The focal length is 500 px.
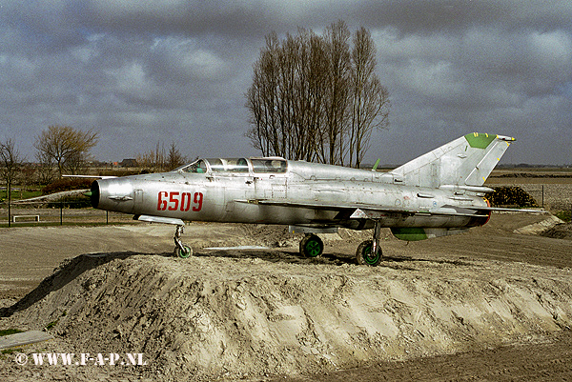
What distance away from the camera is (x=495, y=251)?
72.6 feet

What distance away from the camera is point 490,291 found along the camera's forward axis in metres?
11.7

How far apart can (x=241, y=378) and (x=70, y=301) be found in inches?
229

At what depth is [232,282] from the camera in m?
10.2

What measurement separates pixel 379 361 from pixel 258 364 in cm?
229

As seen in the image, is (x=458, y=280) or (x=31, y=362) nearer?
(x=31, y=362)

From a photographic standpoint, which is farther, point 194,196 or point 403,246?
point 403,246

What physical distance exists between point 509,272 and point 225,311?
8.93m

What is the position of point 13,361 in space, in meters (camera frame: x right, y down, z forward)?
(-4.94, 3.10, 9.14)

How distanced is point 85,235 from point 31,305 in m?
13.7

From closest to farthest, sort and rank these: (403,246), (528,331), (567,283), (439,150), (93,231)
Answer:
1. (528,331)
2. (567,283)
3. (439,150)
4. (403,246)
5. (93,231)

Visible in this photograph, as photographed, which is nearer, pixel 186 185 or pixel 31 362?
pixel 31 362

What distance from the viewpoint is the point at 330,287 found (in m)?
10.7

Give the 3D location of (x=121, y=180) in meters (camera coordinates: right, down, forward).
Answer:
(-3.97, -0.25, 12.16)

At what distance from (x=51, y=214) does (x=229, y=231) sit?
1600 centimetres

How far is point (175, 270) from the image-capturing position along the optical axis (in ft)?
37.2

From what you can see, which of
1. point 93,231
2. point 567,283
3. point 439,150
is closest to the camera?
point 567,283

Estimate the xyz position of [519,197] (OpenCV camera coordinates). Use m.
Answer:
(18.10, 0.52, 39.12)

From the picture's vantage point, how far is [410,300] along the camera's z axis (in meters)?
10.9

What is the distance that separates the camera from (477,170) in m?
16.7

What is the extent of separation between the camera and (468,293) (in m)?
11.5

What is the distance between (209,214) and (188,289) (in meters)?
3.36

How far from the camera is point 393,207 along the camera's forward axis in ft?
48.4
